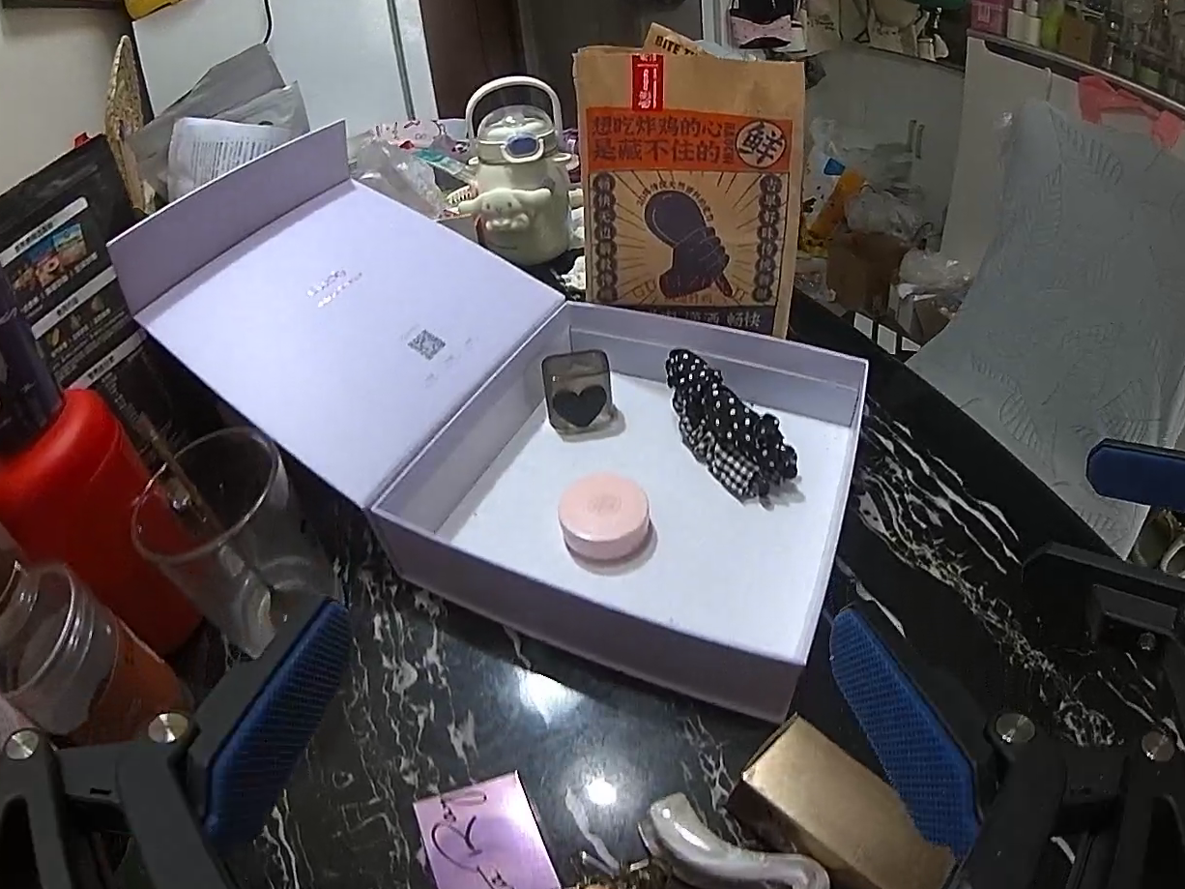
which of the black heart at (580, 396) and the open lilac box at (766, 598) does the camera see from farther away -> the black heart
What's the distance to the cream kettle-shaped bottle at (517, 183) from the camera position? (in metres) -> around 0.54 m
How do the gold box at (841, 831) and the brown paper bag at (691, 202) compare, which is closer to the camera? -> the gold box
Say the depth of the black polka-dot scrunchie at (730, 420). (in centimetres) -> around 34 cm
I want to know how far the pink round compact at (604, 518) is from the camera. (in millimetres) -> around 315 mm
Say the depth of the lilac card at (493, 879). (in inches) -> around 7 in
